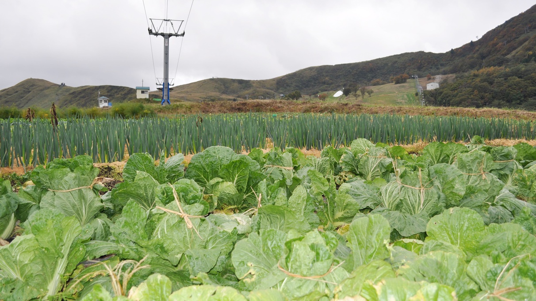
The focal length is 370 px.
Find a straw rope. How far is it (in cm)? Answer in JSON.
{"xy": [311, 277], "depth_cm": 97.6}
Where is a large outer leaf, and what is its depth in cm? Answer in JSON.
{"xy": [199, 245], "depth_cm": 129.8}
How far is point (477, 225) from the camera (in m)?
1.224
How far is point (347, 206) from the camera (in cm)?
182.3
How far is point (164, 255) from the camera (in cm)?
124.8
